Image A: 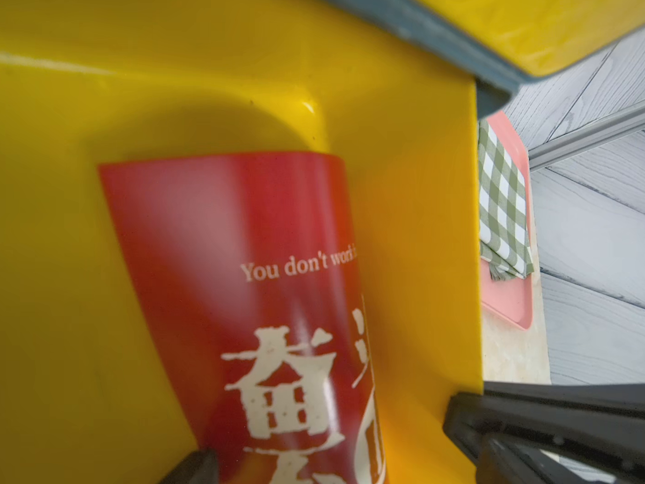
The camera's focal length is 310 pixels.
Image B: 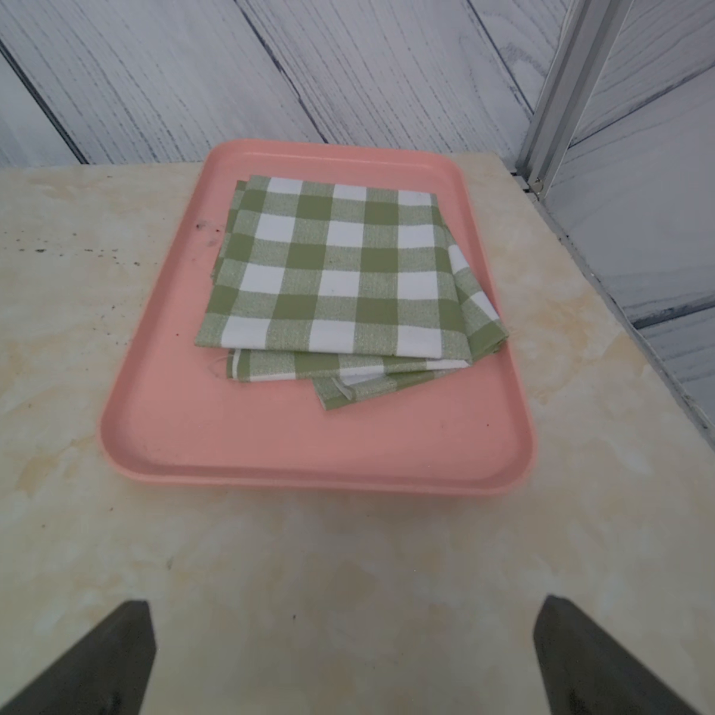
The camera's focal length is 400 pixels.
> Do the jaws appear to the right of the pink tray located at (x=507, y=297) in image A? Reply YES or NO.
NO
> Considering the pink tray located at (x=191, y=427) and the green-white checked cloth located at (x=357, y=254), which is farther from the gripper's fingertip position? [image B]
green-white checked cloth
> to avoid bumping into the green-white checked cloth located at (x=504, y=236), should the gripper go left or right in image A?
left
